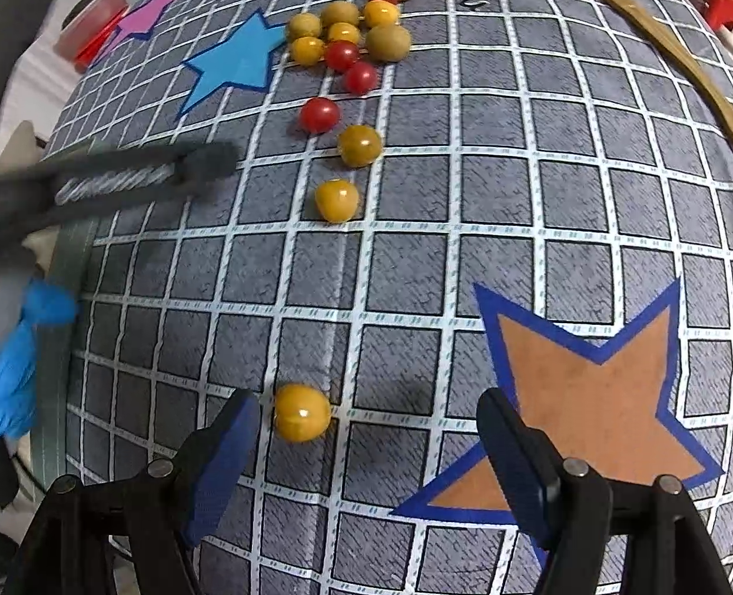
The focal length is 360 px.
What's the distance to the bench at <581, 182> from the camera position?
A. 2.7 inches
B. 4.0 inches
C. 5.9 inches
C

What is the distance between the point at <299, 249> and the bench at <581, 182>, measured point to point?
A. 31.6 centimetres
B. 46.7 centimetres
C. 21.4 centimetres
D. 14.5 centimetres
D

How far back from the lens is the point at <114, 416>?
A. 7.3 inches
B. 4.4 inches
A

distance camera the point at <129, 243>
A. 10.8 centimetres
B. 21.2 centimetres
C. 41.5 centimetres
B

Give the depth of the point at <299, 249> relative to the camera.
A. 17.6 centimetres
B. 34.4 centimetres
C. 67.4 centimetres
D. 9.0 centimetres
A

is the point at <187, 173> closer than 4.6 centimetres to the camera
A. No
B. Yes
A

